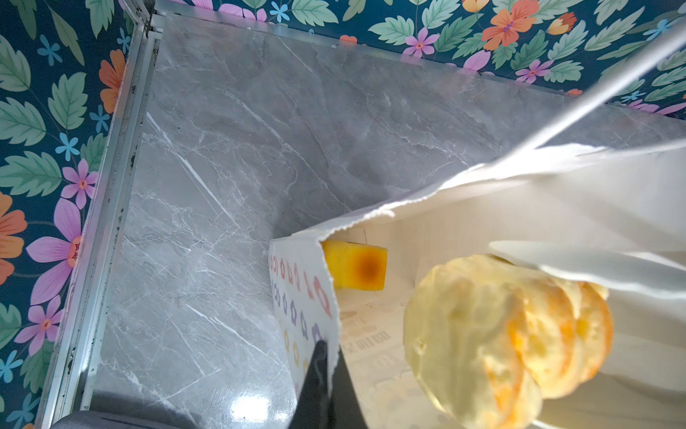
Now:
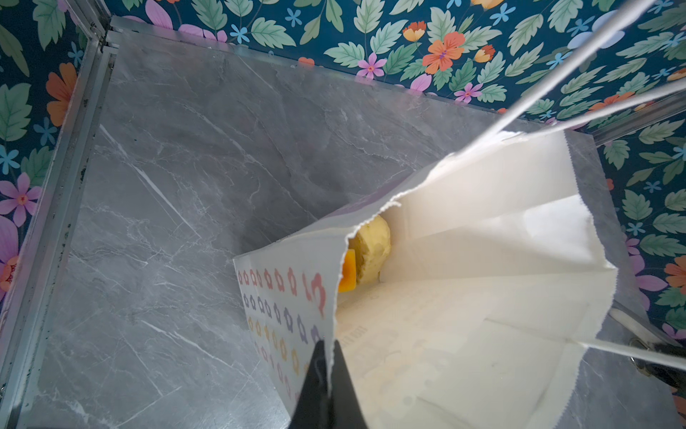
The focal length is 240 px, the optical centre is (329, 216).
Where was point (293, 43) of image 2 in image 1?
[335, 20]
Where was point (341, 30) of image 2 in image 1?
[389, 2]
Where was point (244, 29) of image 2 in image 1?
[285, 6]
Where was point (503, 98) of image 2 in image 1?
[577, 77]
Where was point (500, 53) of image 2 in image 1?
[582, 22]
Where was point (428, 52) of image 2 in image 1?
[490, 24]
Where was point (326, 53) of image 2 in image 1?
[371, 29]
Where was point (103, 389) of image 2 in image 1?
[153, 364]
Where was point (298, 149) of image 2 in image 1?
[337, 138]
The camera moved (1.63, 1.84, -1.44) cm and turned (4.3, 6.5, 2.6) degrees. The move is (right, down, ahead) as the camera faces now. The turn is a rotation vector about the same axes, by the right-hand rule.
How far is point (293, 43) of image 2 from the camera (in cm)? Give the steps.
Same point in image 1: (335, 20)
Lens distortion: small, but non-square pixels can throw off triangulation
Depth by eye ~ 44.0 cm
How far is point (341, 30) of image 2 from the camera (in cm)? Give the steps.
Same point in image 1: (389, 2)
Lens distortion: small, but non-square pixels can throw off triangulation
Depth by eye ~ 42.0 cm
